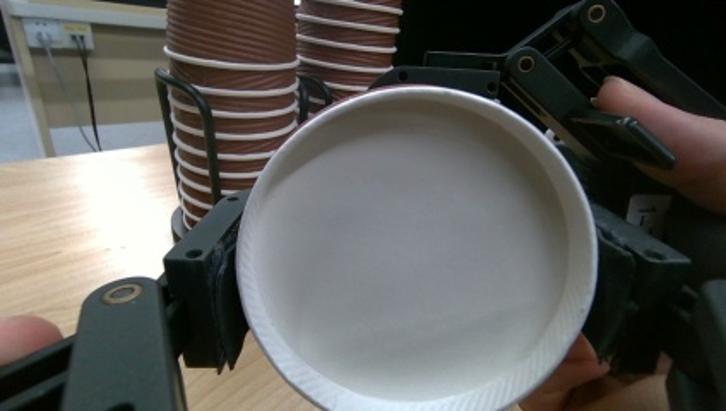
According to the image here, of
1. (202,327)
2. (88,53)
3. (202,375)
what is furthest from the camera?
(88,53)

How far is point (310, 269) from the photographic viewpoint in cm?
8.0

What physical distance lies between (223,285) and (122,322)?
0.062 feet

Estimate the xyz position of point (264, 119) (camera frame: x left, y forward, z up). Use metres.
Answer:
(0.066, 0.248, 0.058)

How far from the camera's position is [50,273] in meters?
0.248

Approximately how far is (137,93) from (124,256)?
4.603 ft

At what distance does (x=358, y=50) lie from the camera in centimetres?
29.2

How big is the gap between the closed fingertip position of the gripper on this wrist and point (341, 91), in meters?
0.215

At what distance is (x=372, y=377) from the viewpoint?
78 millimetres

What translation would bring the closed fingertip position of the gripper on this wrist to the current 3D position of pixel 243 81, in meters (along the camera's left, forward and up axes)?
(0.084, 0.118, 0.079)

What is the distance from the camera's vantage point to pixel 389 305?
80 mm

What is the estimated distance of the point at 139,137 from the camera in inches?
58.04

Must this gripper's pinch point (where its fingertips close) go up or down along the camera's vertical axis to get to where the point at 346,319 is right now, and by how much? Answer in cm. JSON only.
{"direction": "down", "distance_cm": 2.3}

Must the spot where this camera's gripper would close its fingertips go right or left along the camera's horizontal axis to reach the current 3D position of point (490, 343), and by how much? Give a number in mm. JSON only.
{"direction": "right", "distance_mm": 17}

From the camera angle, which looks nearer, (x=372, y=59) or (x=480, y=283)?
(x=480, y=283)

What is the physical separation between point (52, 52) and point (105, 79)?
15.8cm

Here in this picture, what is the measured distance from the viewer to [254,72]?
23.0 centimetres

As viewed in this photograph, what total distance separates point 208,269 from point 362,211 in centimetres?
3.3

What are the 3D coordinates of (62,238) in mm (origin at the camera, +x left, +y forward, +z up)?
(229, 280, -25)

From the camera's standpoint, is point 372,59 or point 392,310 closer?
point 392,310

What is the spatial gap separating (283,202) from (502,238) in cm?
4.8

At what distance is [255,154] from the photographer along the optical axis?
0.254 m

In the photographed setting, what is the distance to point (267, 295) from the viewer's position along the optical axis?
0.079 m

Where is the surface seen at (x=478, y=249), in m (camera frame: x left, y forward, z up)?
(-0.025, 0.080, -0.009)

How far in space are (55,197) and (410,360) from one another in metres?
0.380

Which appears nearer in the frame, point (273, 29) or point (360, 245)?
point (360, 245)

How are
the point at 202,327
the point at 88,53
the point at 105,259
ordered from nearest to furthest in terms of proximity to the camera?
the point at 202,327, the point at 105,259, the point at 88,53
